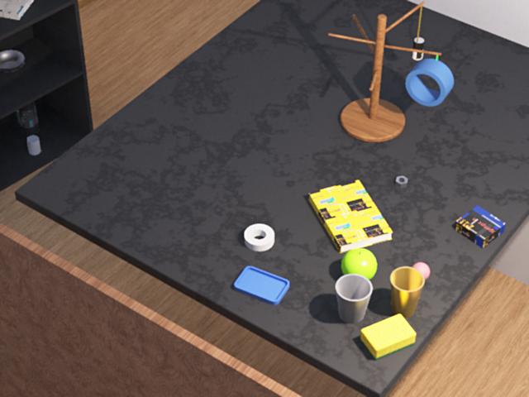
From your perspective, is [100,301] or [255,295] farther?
[255,295]

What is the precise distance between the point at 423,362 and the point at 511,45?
3.142ft

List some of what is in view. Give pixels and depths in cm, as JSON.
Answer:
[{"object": "cup", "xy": [406, 290], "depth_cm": 237.3}, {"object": "book", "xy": [350, 216], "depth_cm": 263.1}]

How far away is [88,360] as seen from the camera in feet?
8.017

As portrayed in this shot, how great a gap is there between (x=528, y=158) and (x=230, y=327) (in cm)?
113.3

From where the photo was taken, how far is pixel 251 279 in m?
2.513

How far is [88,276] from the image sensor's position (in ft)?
7.441

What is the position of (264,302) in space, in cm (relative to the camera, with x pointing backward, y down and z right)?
(-247.1, 21.9, -0.1)

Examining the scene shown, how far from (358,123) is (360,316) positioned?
24.77 inches

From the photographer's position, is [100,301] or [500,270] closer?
[100,301]

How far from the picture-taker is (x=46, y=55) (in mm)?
4008

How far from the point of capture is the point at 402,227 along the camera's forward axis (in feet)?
8.654

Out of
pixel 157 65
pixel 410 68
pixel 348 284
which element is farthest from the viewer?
pixel 157 65

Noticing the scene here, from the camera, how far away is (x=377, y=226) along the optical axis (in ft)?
8.557

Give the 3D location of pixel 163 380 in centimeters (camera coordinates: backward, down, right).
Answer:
(-229.6, 35.6, -19.8)

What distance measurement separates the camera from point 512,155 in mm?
2817

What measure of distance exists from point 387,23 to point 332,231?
2.780ft

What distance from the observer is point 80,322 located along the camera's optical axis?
7.765ft
